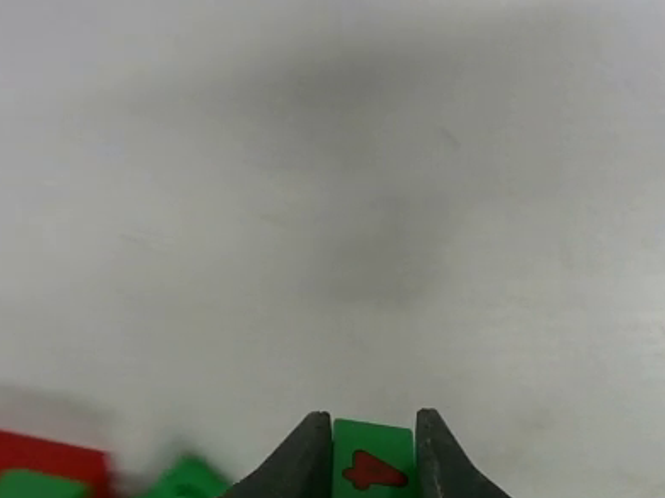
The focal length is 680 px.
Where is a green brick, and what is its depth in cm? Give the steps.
Position in the image: (375, 481)
Edge pixels: (334, 477), (415, 477)
Size in pixels = 415 - 334 = 81 px
Actual size ≈ 1.2 cm
Distance from the camera = focal length · actual size / size in pixels = 680 · 1.2 / 81 = 10.1 cm
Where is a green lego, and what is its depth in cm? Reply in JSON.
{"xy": [24, 490], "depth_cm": 23.9}
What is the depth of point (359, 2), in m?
0.172
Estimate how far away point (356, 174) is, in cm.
19.3
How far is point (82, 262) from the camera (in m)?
0.220
